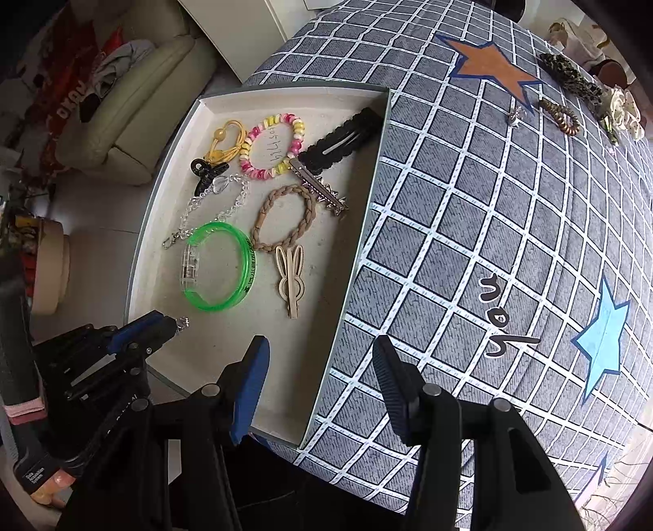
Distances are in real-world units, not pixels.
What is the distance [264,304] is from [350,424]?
123 millimetres

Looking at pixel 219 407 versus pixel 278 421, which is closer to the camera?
pixel 219 407

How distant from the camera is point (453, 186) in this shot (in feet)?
0.577

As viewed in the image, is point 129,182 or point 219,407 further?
point 129,182

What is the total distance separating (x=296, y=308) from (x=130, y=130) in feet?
2.988

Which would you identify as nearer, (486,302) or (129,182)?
(486,302)

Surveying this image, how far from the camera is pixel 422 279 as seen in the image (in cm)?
17.9

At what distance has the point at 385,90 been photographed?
0.162 meters

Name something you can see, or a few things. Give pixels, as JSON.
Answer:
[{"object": "small silver charm", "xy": [514, 117]}, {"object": "small silver chain", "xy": [183, 323]}, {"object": "green bangle", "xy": [216, 266]}, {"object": "orange star", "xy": [492, 65]}, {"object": "brown coil tie", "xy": [561, 117]}]

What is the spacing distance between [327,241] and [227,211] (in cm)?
9.7

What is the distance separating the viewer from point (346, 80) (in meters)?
0.207

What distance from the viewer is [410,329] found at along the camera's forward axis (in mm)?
178

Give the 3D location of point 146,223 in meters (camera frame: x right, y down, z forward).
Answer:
(-0.177, -0.057, 0.208)

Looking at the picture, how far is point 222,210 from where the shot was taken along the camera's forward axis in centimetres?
21.7

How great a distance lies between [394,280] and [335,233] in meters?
0.057

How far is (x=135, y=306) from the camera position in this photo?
216mm

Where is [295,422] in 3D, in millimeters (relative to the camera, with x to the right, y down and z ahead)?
(-20, 121, 186)

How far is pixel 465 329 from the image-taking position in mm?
167
